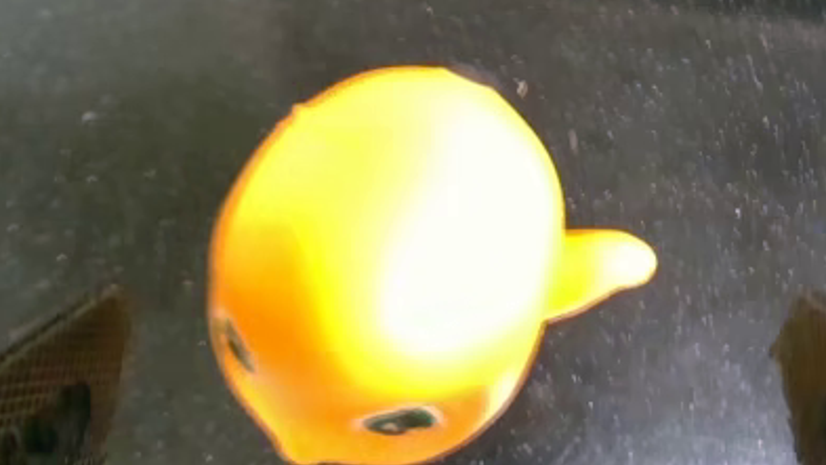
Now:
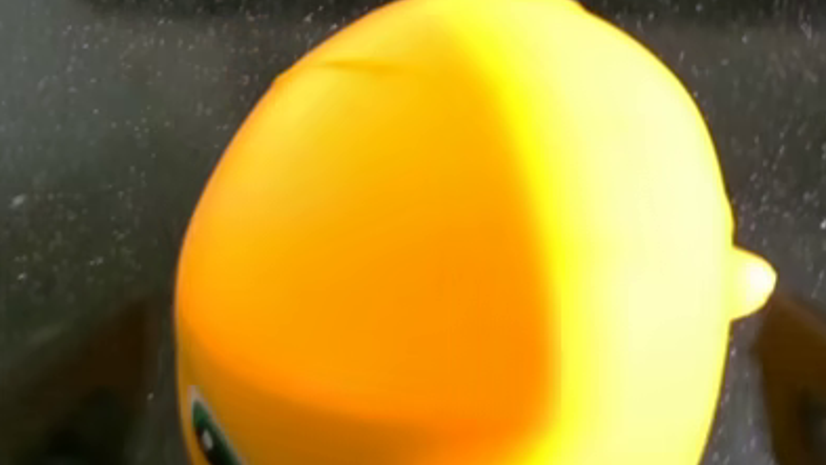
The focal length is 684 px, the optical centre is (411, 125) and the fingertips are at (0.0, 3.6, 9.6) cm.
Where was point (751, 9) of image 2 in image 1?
[719, 14]
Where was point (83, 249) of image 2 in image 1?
[139, 162]
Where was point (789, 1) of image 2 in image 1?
[754, 10]
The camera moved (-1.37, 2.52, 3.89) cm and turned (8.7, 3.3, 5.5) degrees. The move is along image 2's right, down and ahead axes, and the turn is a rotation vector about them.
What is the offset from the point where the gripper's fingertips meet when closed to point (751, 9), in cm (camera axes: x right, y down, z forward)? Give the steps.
Same point in image 1: (719, 14)
Lens distortion: small
Corrected for the turn = (719, 14) rotated by (-8.7, -3.3, -5.5) degrees = (662, 94)
Shift in x = 662 - 751 = -89 px
Pixels from centre = 662 - 411 = 251 px
Depth = (focal length · move right - pixels from centre · move ahead) / shift = (684 · (-1.37) - 251 · 3.89) / (-89) = (-937.08 - 976.39) / (-89) = -1913.47 / (-89) = 21.5 cm
Right of the camera = (x - centre x) · depth / focal length = (751 - 411) · 21.5 / 684 = 10.7 cm
Down from the camera = (y - centre y) · depth / focal length = (9 - 125) · 21.5 / 684 = -3.6 cm
From the fingertips = (right, down, depth) - fingertips = (10.7, -3.6, 21.5) - (0.0, 3.6, 9.6) = (10.7, -7.2, 11.9) cm
Between the fingers? no
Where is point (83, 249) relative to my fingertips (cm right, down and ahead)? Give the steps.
Same point in image 1: (139, 162)
Lens distortion: small
Corrected for the turn = (139, 162) rotated by (-8.7, -3.3, -5.5) degrees = (95, 299)
Shift in y = 299 - 249 = 50 px
Pixels from centre = 299 - 125 = 174 px
Depth = (focal length · move down - pixels from centre · move ahead) / shift = (684 · 2.52 - 174 · 3.89) / 50 = (1723.68 - 676.86) / 50 = 1046.82 / 50 = 20.9 cm
Right of the camera = (x - centre x) · depth / focal length = (83 - 411) · 20.9 / 684 = -10.0 cm
Down from the camera = (y - centre y) · depth / focal length = (249 - 125) · 20.9 / 684 = 3.8 cm
From the fingertips = (right, down, depth) - fingertips = (-10.0, 3.8, 20.9) - (0.0, 3.6, 9.6) = (-10.0, 0.2, 11.3) cm
Between the fingers? no
